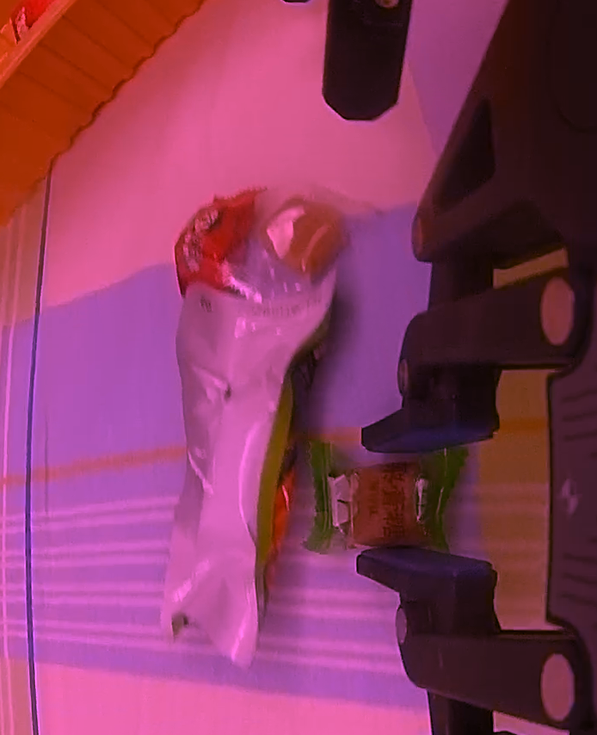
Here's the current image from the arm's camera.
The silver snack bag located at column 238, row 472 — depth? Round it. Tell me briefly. Around 17 cm.
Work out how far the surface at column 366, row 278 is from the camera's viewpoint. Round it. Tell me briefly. About 20 cm.
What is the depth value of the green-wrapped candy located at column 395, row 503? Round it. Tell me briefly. About 15 cm from the camera.
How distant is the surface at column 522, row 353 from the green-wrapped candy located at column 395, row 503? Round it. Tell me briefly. roughly 9 cm
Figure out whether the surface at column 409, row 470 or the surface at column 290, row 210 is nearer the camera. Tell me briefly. The surface at column 409, row 470 is closest.
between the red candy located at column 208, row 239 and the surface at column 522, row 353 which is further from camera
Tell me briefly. The red candy located at column 208, row 239 is further.
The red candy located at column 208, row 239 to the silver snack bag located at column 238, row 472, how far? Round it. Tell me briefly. 8 cm
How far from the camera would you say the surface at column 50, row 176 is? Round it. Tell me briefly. Close to 28 cm.
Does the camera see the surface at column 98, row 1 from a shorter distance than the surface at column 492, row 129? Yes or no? No.
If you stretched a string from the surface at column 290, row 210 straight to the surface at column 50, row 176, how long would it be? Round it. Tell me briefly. 15 cm or so.
